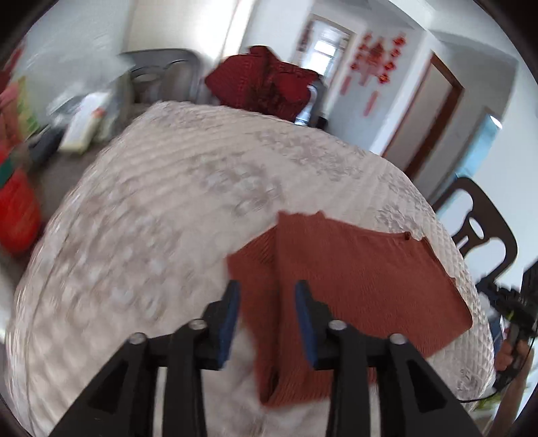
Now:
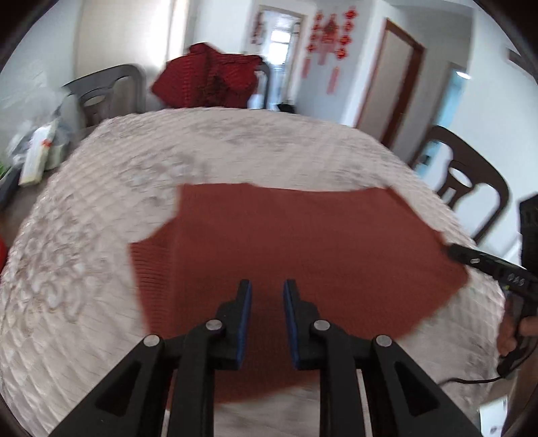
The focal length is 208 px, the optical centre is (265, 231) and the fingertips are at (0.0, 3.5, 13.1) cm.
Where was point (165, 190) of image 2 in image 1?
[243, 200]
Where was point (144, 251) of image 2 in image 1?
[240, 264]
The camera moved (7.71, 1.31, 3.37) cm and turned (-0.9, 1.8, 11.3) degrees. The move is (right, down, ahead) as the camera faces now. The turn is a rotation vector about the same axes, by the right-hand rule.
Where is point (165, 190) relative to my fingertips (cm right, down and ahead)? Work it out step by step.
Same point in image 1: (243, 200)
Lens distortion: too large to triangulate
Estimated depth ~ 22.5 cm
Right of the camera ~ -12.0 cm
Down from the camera ~ -4.9 cm
From the fingertips = (right, down, depth) - fingertips = (-12.0, -4.9, 22.5) - (0.0, 3.5, 13.1) = (-12.0, -8.4, 9.4) cm
Is that point where the fingertips would close? no
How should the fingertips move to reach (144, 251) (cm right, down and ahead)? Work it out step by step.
Same point in image 1: (240, 264)
Lens distortion: too large to triangulate
Estimated depth ~ 15.3 cm
Right of the camera ~ -10.3 cm
Down from the camera ~ 1.7 cm
From the fingertips = (right, down, depth) - fingertips = (-10.3, 1.7, 15.3) - (0.0, 3.5, 13.1) = (-10.3, -1.8, 2.2) cm
Is that point where the fingertips would close? no
